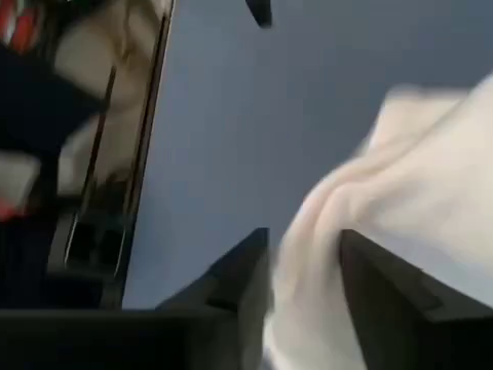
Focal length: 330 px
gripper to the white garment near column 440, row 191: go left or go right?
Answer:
Right
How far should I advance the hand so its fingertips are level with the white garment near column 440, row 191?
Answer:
~0.017 metres
